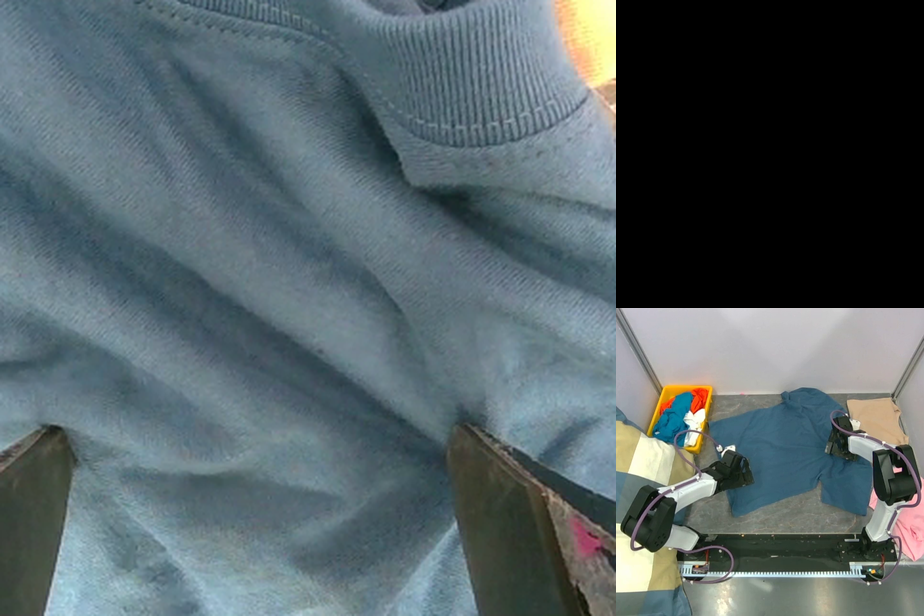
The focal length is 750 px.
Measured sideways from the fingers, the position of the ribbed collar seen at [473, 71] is 3.2cm right.
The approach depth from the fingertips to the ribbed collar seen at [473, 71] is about 1.8cm.
